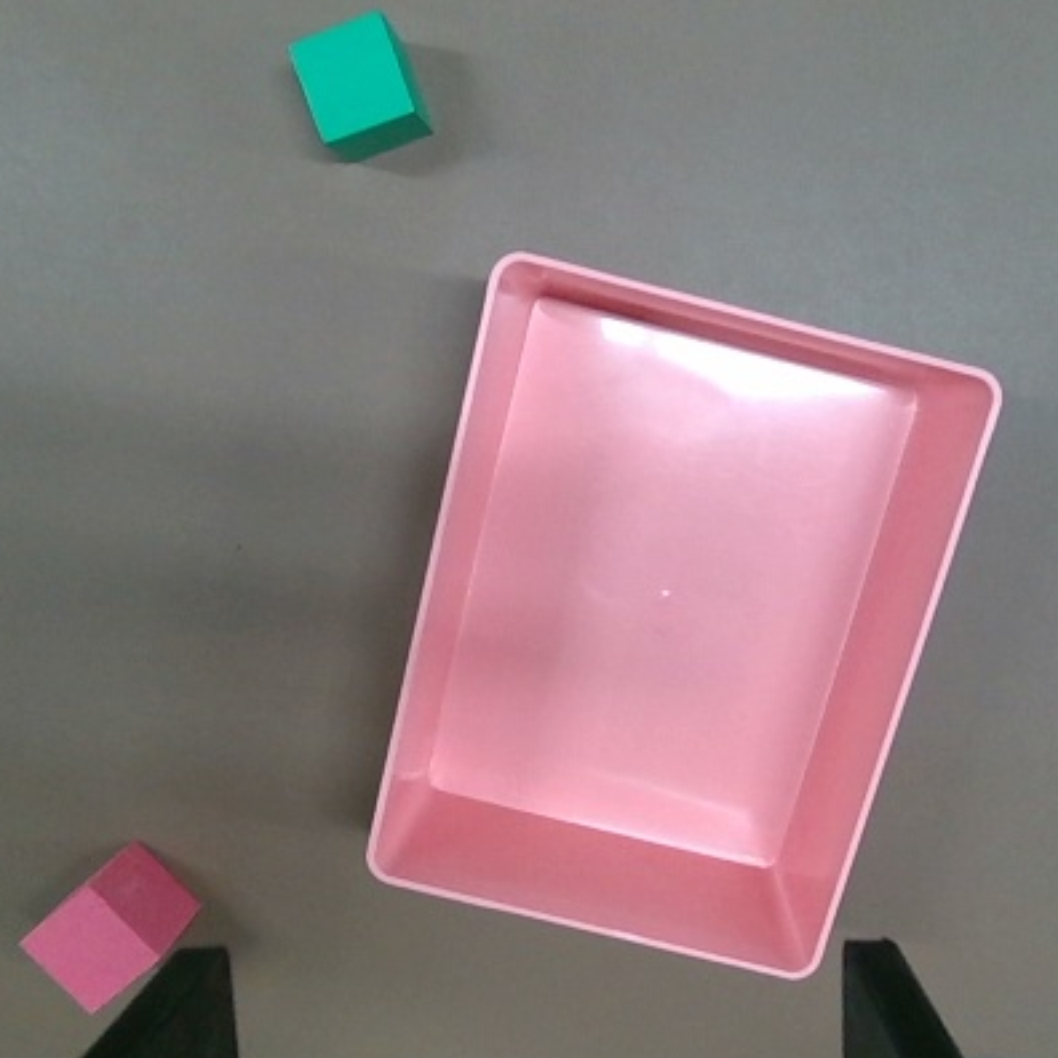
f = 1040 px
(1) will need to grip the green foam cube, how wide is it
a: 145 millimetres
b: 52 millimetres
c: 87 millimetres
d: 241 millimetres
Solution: b
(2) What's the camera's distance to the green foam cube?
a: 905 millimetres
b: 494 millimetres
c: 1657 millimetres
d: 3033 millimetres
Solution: b
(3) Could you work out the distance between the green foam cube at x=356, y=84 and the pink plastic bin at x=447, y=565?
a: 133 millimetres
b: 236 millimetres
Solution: b
